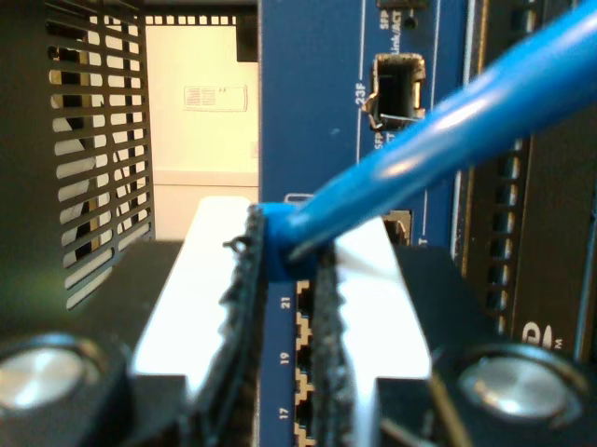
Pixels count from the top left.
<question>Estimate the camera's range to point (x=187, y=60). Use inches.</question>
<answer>About 92.7 in.</answer>
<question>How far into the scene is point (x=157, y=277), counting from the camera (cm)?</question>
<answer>About 8.3 cm.</answer>
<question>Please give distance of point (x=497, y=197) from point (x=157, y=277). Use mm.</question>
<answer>About 75 mm.</answer>
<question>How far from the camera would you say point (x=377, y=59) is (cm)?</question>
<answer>About 12.4 cm.</answer>
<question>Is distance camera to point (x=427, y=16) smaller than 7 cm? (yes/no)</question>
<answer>No.</answer>
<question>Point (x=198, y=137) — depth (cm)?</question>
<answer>About 240.5 cm.</answer>
